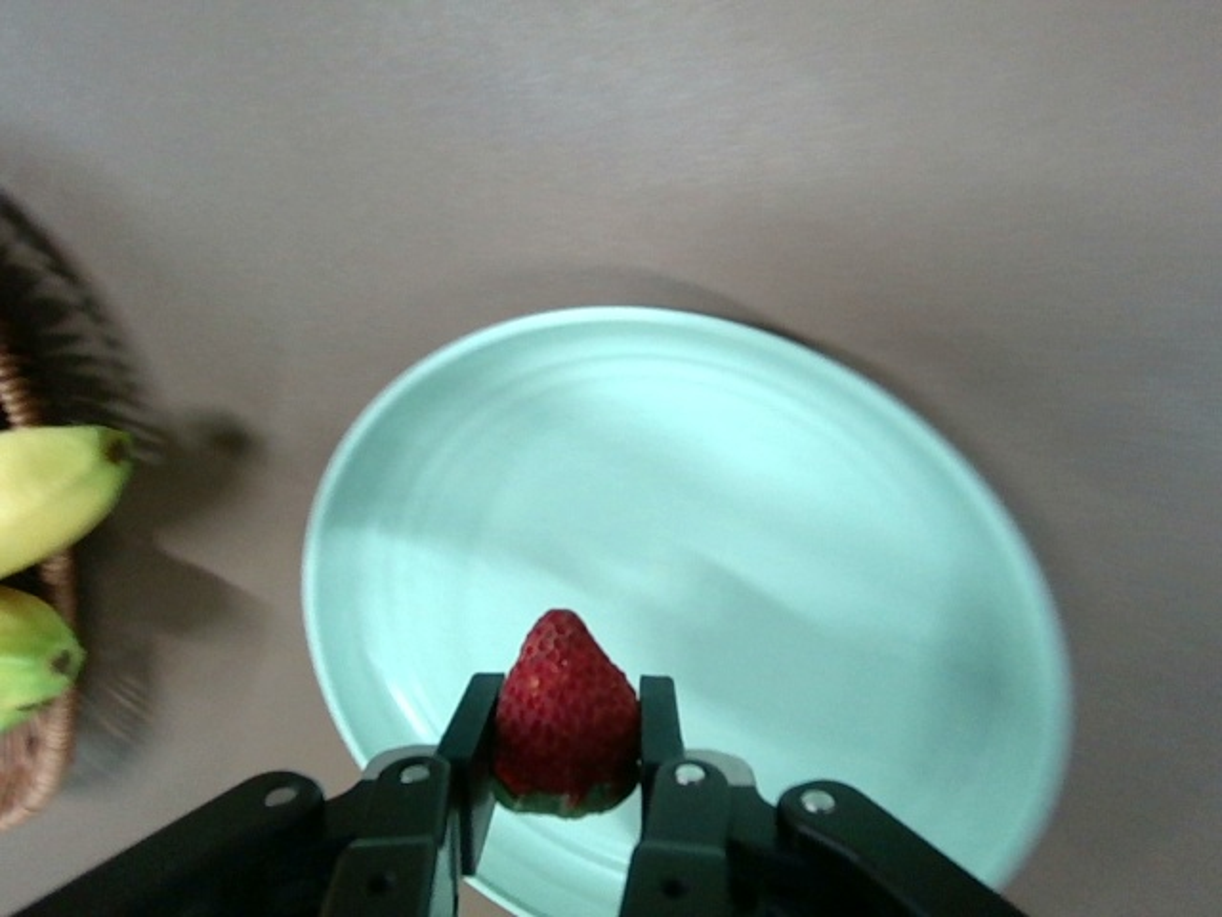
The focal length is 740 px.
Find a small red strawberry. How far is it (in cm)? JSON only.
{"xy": [566, 753], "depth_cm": 12.8}
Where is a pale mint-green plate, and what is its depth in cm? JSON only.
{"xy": [766, 535], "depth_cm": 18.9}
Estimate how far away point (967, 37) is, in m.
0.148
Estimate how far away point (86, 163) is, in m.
0.218
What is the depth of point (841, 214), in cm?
16.5
